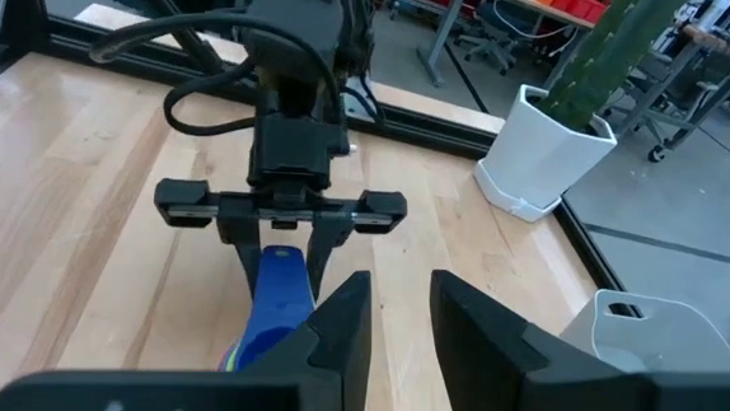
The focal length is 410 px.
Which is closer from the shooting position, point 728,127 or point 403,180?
point 403,180

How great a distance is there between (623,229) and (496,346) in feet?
9.364

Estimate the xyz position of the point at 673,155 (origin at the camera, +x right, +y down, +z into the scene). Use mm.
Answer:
(2772, -445, 3721)

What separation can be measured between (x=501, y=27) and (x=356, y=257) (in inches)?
148.92

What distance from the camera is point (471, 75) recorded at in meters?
3.564

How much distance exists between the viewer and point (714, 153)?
416.3 centimetres

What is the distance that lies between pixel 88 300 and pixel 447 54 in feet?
12.737

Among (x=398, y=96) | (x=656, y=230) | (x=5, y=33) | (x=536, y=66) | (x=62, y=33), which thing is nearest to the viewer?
(x=5, y=33)

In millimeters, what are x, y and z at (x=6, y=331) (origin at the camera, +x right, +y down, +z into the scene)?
(-232, 82, 259)

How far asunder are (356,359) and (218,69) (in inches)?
21.09

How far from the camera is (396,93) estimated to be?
2.321ft

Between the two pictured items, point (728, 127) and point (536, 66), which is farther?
point (728, 127)

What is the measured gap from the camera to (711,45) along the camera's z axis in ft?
9.083

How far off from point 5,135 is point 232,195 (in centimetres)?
26.2

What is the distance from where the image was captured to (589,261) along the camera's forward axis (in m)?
0.524

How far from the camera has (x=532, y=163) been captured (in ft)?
1.674

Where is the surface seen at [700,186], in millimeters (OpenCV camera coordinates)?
(2742, -156, 3380)

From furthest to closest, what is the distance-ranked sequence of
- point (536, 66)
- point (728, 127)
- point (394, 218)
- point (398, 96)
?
point (728, 127) → point (536, 66) → point (398, 96) → point (394, 218)

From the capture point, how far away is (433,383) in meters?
0.332

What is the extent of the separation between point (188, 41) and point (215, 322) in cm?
35.0

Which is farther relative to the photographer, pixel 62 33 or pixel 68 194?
pixel 62 33

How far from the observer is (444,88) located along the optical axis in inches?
124.36

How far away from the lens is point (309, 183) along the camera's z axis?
292 millimetres
